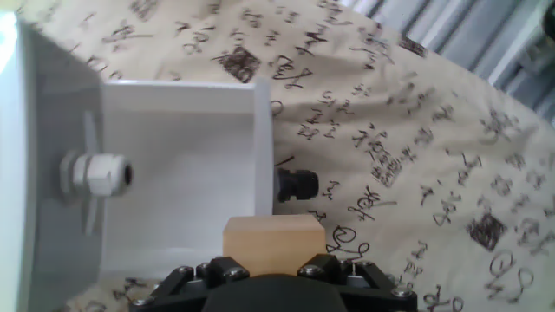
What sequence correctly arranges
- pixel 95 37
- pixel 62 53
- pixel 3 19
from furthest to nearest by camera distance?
pixel 95 37, pixel 62 53, pixel 3 19

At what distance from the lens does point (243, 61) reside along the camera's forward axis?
1.320 ft

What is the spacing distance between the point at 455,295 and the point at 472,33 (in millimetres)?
274

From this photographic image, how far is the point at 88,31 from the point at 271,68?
7.45 inches

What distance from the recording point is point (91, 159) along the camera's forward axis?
0.785 feet

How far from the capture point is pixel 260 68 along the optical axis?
1.321 ft

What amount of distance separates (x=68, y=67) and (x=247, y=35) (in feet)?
0.655

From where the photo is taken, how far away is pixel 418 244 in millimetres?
401

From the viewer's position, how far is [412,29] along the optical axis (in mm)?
419

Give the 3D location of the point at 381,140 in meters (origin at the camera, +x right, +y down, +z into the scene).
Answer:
(0.104, -0.012, 0.403)

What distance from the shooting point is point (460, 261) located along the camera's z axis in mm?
402

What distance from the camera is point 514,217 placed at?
16.00 inches

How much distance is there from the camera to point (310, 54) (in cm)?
39.0

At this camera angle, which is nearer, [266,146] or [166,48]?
[266,146]

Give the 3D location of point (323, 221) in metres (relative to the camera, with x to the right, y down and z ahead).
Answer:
(0.044, 0.070, 0.398)

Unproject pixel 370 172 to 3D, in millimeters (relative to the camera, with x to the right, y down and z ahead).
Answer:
(93, 20, 403)

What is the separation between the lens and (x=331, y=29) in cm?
39.6

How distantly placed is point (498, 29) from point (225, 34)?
0.291 metres

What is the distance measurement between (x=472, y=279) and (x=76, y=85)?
39.6cm

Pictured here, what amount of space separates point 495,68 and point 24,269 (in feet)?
1.468

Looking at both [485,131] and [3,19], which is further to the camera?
[485,131]

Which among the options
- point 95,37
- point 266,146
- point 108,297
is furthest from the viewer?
point 95,37

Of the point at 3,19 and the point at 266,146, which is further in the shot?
the point at 266,146
